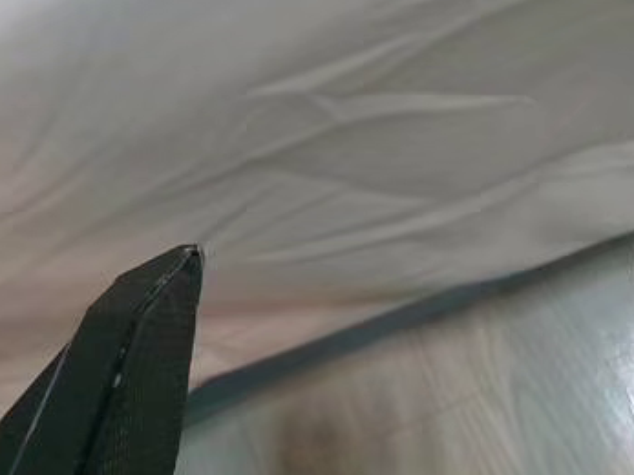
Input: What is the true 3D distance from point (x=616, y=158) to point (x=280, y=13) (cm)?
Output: That's roughly 17.4 centimeters.
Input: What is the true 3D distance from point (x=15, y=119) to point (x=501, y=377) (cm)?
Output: That's roughly 44.7 centimeters.
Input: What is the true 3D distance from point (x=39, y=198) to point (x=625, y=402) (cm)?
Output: That's roughly 45.8 centimeters.
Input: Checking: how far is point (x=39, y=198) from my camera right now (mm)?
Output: 183 millimeters, roughly.
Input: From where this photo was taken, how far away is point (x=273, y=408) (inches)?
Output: It's roughly 22.8 inches from the lens.
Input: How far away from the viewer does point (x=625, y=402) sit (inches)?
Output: 20.4 inches from the camera.
